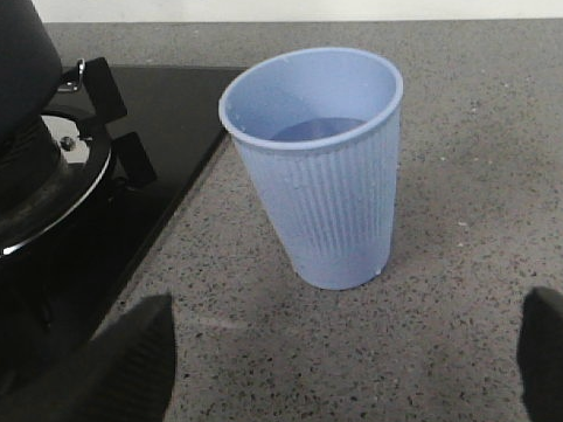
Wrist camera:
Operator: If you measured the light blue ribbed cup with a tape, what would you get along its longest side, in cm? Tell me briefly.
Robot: About 11.9 cm.
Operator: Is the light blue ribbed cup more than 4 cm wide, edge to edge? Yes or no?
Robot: yes
